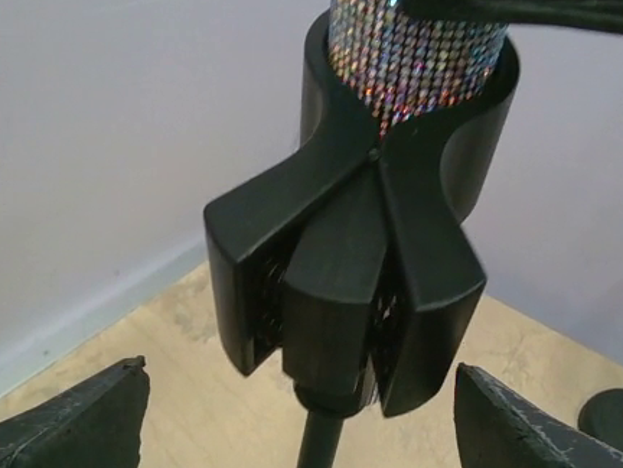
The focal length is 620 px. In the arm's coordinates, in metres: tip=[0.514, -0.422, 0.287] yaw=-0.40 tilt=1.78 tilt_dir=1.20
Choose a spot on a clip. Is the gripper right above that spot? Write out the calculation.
Clip: at (348, 259)
Spot straight below the gripper: (300, 380)
Gap right in the image ≈ 0.002 m
Gap up in the image ≈ -0.018 m (as if seen from straight overhead; perspective puts the point's pixel above the landing spot)
Image right, in the arm's axes = (cos(yaw), sin(yaw)) = (cos(-0.40), sin(-0.40)) = (0.921, -0.389)
Image up, in the arm's axes = (-sin(yaw), cos(yaw)) = (0.389, 0.921)
Move = gap right × image right + gap up × image up = 0.002 × (0.921, -0.389) + (-0.018) × (0.389, 0.921) = (-0.005, -0.017) m
New position = tip + move = (0.514, -0.422) + (-0.005, -0.017) = (0.509, -0.439) m
Length of the move = √((-0.005)² + (-0.017)²) = 0.018 m
Lined up (within 0.02 m)? 0.018 < 0.02, so yes
